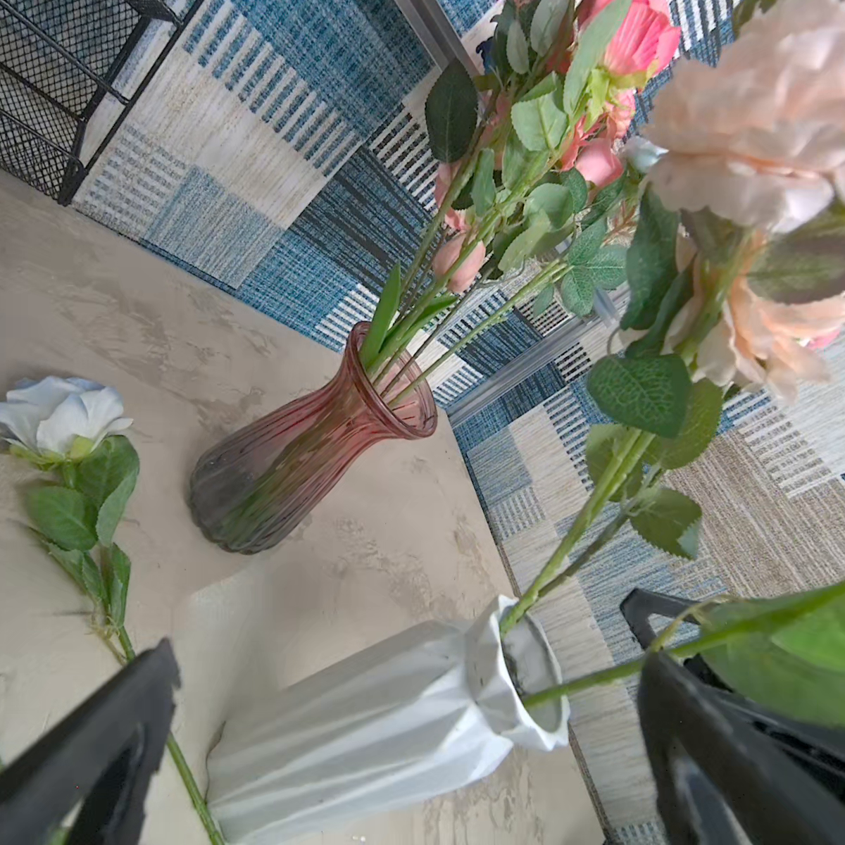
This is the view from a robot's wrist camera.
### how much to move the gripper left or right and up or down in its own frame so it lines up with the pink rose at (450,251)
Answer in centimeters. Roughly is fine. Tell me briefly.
Shift 4 centimeters right and 3 centimeters up.

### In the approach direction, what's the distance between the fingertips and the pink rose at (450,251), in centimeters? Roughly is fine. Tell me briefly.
It's 30 centimeters.

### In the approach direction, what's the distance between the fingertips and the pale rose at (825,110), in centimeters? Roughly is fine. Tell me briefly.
It's 6 centimeters.

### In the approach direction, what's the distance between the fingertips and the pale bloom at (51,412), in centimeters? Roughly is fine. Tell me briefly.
It's 22 centimeters.

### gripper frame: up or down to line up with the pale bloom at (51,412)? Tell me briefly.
Move down.

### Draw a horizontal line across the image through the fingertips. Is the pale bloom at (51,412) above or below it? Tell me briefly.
The pale bloom at (51,412) appears above the fingertips in the image.

